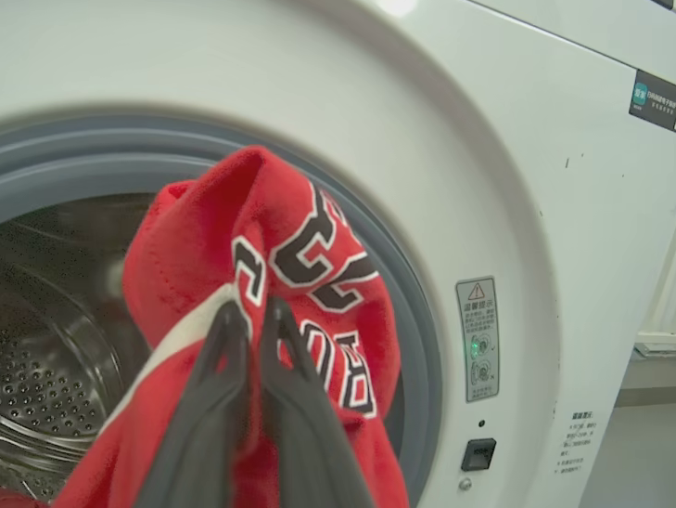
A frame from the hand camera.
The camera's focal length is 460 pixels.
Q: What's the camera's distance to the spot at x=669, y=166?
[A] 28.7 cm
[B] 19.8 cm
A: [A]
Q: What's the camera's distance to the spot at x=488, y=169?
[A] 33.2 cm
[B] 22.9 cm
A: [B]
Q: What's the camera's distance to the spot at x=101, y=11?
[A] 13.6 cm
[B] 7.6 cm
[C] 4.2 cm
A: [A]
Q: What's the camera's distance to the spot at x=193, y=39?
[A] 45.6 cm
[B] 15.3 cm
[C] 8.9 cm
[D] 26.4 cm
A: [B]
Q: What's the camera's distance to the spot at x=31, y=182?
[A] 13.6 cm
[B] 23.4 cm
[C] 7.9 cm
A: [A]
